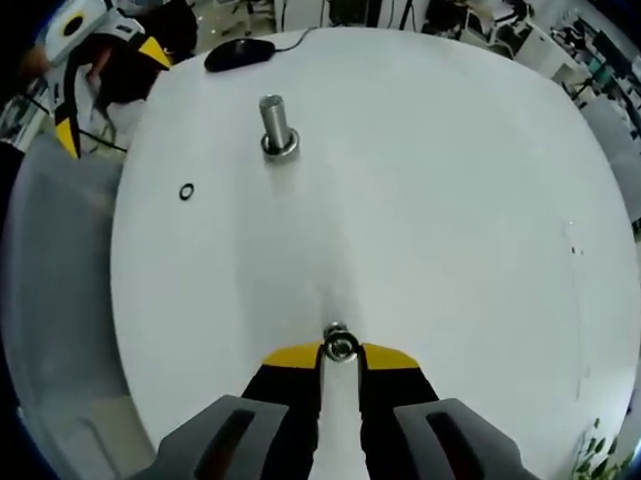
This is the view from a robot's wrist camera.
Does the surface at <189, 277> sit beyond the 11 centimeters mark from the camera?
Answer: yes
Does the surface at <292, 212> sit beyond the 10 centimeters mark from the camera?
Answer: yes
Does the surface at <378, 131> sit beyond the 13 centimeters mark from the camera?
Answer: yes
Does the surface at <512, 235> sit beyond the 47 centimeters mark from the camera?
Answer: no
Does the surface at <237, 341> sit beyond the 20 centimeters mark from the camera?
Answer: no
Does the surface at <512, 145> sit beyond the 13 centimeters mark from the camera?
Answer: yes
